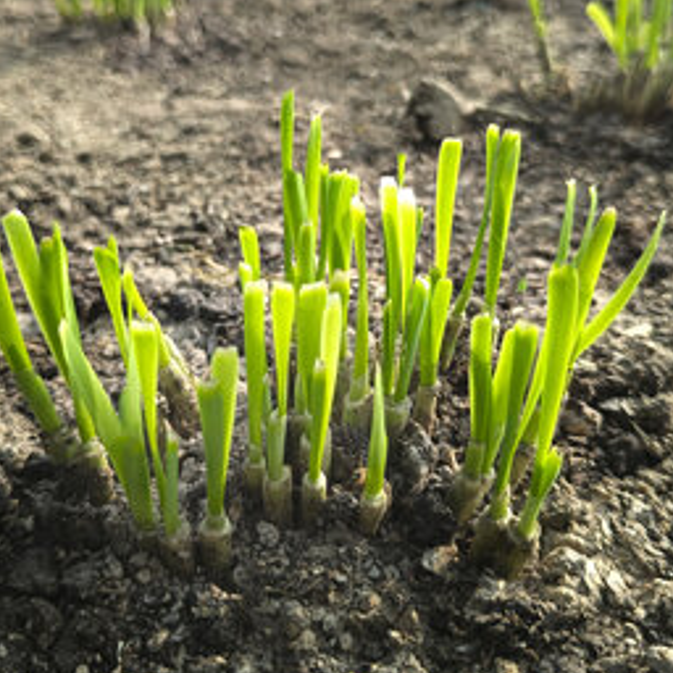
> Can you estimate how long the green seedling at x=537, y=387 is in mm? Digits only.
88
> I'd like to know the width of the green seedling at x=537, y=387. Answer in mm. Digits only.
23
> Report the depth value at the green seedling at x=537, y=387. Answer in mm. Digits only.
304
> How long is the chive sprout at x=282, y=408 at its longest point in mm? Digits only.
62
